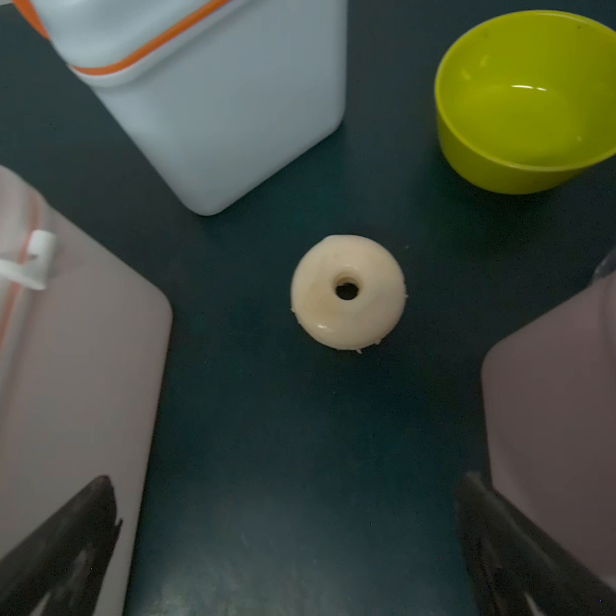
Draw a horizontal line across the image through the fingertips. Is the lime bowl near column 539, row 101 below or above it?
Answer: above
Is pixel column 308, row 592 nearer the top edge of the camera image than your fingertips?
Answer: no
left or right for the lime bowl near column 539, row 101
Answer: right
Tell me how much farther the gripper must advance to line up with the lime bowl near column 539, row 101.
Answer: 8.6 inches
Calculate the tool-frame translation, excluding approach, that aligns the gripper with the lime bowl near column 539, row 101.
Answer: right 7.2 inches; up 3.8 inches
